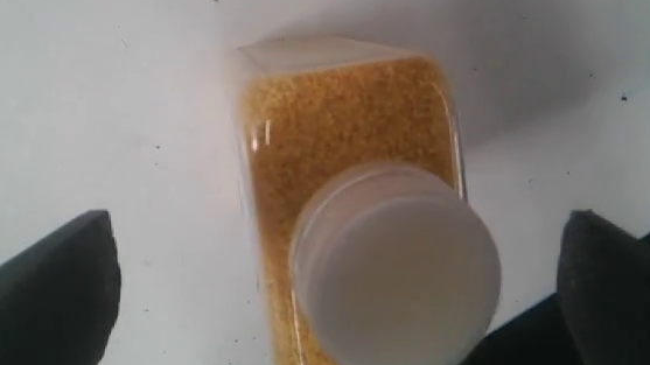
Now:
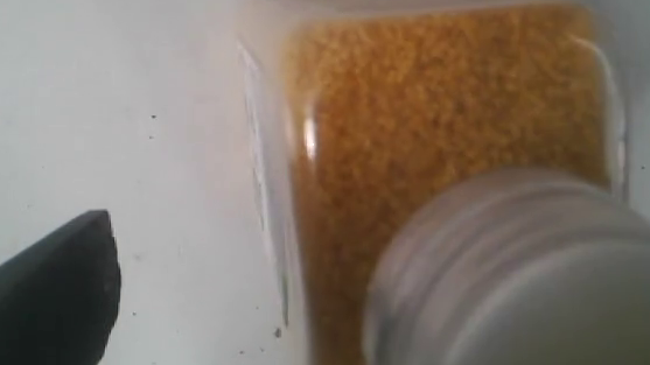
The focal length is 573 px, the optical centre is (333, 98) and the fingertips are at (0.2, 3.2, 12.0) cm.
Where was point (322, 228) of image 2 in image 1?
[269, 209]
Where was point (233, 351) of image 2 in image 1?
[229, 340]
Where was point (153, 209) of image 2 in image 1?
[156, 223]
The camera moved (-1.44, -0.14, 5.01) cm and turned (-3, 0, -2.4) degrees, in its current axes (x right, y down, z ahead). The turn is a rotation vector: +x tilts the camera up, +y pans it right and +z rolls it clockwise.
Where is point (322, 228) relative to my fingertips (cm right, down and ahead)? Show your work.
Same point in image 1: (269, 209)
Lens distortion: small
Without the rotation = (269, 209) rotated by (3, 0, 2.4) degrees = (266, 175)
Disparity in x = 266 - 322 = -56 px
Pixels from centre = 266 - 333 = -67 px
Depth = (focal length * move right - pixels from centre * move ahead) / disparity = (573 * (-1.44) - (-67) * 5.01) / (-56) = (-825.12 - (-335.67)) / (-56) = -489.45 / (-56) = 8.7 cm
Right of the camera = (x - centre x) * depth / focal length = (322 - 333) * 8.7 / 573 = -0.2 cm
Down from the camera = (y - centre y) * depth / focal length = (228 - 98) * 8.7 / 573 = 2.0 cm
From the fingertips = (right, down, depth) - fingertips = (-0.2, 2.0, 8.7) - (0.2, 3.2, 12.0) = (-0.4, -1.2, -3.3) cm
Between the fingers? no
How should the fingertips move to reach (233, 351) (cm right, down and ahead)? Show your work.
Same point in image 1: (229, 340)
Lens distortion: small
Without the rotation = (229, 340) rotated by (3, 0, 2.4) degrees = (222, 301)
Disparity in y = 301 - 351 = -50 px
Pixels from centre = 301 - 98 = 203 px
Depth = (focal length * move down - pixels from centre * move ahead) / disparity = (573 * (-0.14) - 203 * 5.01) / (-50) = (-80.22 - 1017.03) / (-50) = -1097.25 / (-50) = 21.9 cm
Right of the camera = (x - centre x) * depth / focal length = (233 - 333) * 21.9 / 573 = -3.8 cm
Down from the camera = (y - centre y) * depth / focal length = (351 - 98) * 21.9 / 573 = 9.7 cm
From the fingertips = (right, down, depth) - fingertips = (-3.8, 9.7, 21.9) - (0.2, 3.2, 12.0) = (-4.0, 6.5, 9.9) cm
Between the fingers? no
